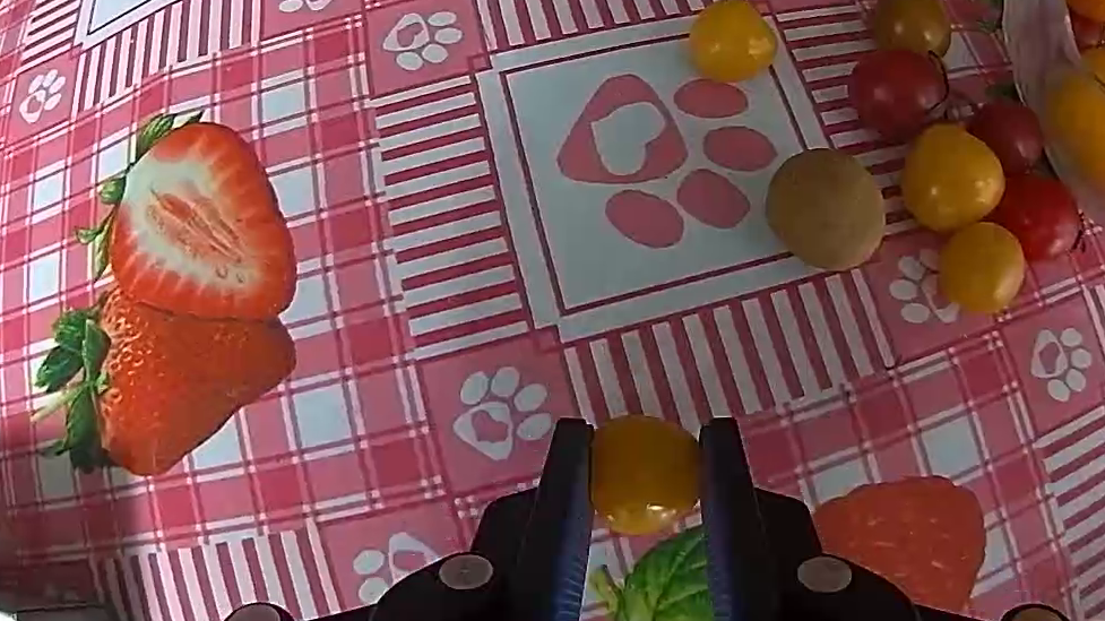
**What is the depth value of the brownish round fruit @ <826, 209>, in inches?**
5.3in

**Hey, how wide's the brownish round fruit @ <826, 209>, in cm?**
2.4cm

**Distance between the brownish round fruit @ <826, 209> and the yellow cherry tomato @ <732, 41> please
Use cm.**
4.5cm

